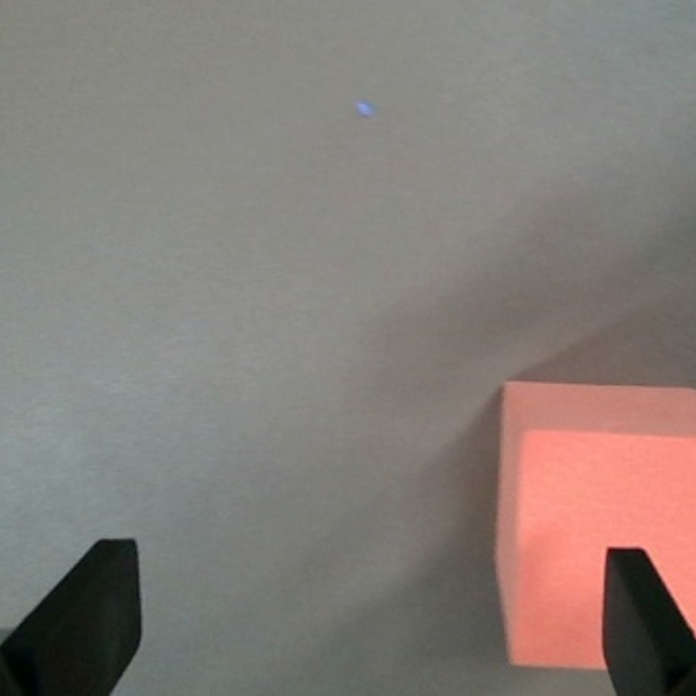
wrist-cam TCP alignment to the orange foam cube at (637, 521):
62 mm to the right, 4 mm up
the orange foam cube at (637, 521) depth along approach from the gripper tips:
25 mm
